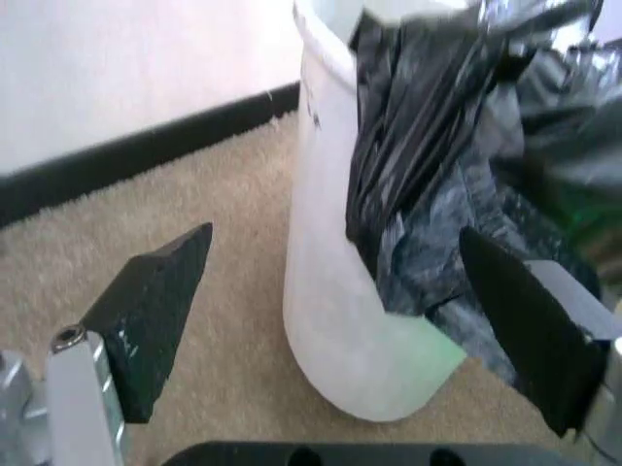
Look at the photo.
camera-to-bin at (339, 330) distance: 27.4 cm
depth reading for the surface at (64, 73): 37.0 cm
estimated depth of the surface at (92, 135): 42.4 cm
more distant: the surface at (603, 350) or the surface at (173, 183): the surface at (173, 183)
the surface at (325, 362) distance to camera: 30.6 cm
